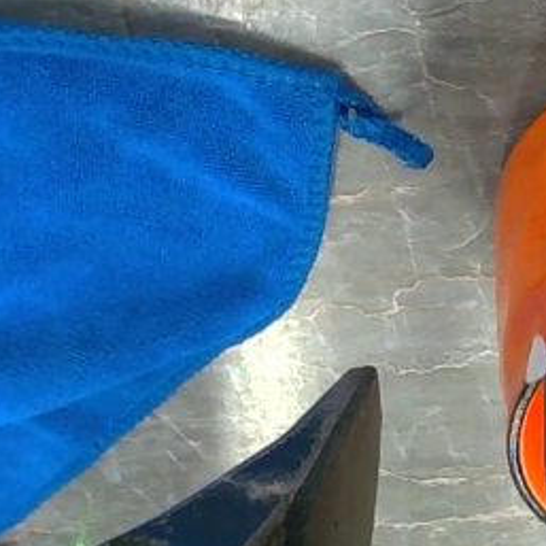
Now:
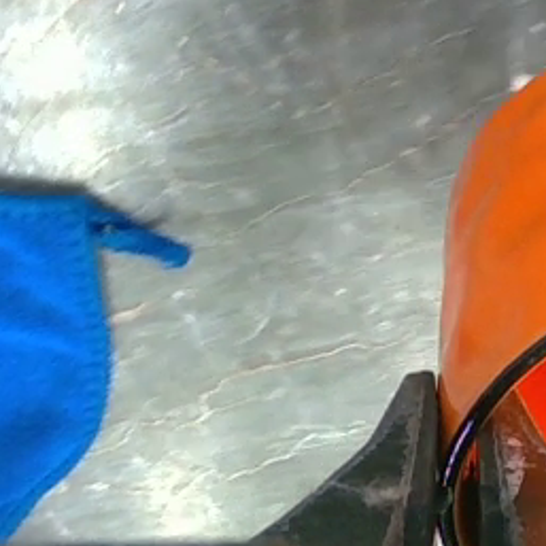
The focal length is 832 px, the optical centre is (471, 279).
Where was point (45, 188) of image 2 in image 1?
[303, 59]
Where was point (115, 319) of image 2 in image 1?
[333, 201]
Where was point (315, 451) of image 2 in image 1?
[486, 367]
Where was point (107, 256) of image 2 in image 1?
[344, 139]
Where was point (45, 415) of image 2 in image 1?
[248, 278]
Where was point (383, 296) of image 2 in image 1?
out of view
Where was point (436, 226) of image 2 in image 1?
out of view
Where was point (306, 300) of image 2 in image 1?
hidden
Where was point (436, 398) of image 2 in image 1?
on the gripper
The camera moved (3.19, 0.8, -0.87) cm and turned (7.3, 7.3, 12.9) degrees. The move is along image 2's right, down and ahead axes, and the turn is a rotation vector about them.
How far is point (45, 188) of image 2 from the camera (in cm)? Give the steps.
Match in image 1: (303, 59)
Lens distortion: small
With the camera's turn undone = (303, 59) rotated by (-7.3, -7.3, -12.9) degrees = (161, 218)
Shift in x = 161 − 45 = 116 px
Pixels from centre = 161 − 471 = -310 px
Depth = (focal length × move right − pixels from centre × move ahead) / shift = (832 × 3.19 − (-310) × (-0.87)) / 116 = (2654.08 − 269.7) / 116 = 2384.38 / 116 = 20.6 cm
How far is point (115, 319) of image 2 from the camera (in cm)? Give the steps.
Match in image 1: (333, 201)
Lens distortion: small
With the camera's turn undone = (333, 201) rotated by (-7.3, -7.3, -12.9) degrees = (220, 352)
Shift in x = 220 − 115 = 105 px
Pixels from centre = 220 − 471 = -251 px
Depth = (focal length × move right − pixels from centre × move ahead) / shift = (832 × 3.19 − (-251) × (-0.87)) / 105 = (2654.08 − 218.37) / 105 = 2435.71 / 105 = 23.2 cm
